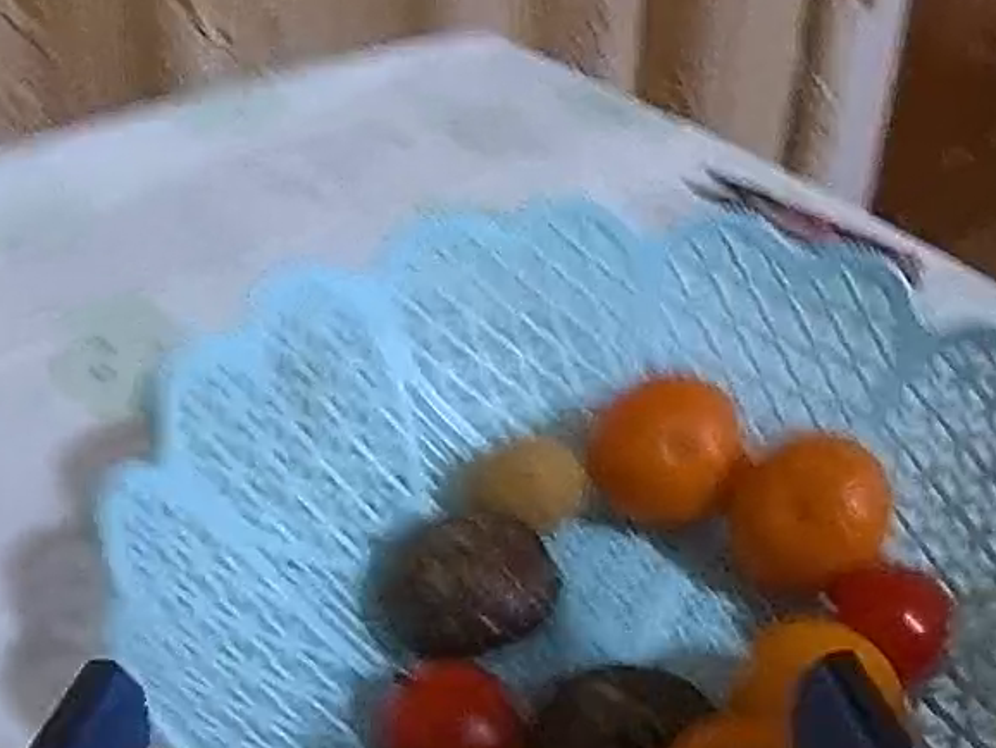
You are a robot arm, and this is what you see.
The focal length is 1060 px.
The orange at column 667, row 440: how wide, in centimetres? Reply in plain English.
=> For the orange at column 667, row 440, the width is 3.5 cm.
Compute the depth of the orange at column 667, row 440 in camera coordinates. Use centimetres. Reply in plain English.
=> The orange at column 667, row 440 is at a depth of 24.6 cm.
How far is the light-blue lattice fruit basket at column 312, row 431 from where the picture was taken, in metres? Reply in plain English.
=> Looking through the camera, the light-blue lattice fruit basket at column 312, row 431 is about 0.252 m away.
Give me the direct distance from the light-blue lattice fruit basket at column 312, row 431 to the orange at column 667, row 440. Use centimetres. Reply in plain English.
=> Measured point to point, the light-blue lattice fruit basket at column 312, row 431 and the orange at column 667, row 440 are 8.4 cm apart.
